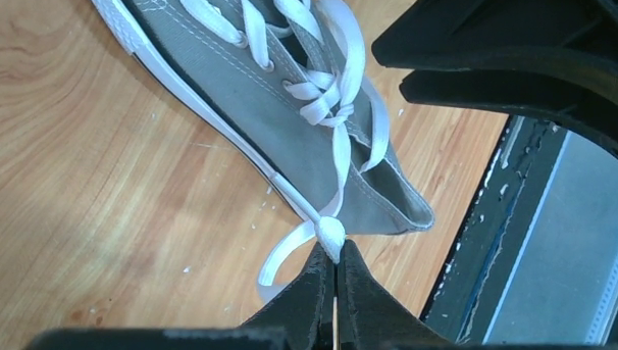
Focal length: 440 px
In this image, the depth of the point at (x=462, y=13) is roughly 18.4 cm.
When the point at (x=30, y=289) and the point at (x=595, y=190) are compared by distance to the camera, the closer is the point at (x=30, y=289).
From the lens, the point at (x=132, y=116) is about 22.9 cm away.
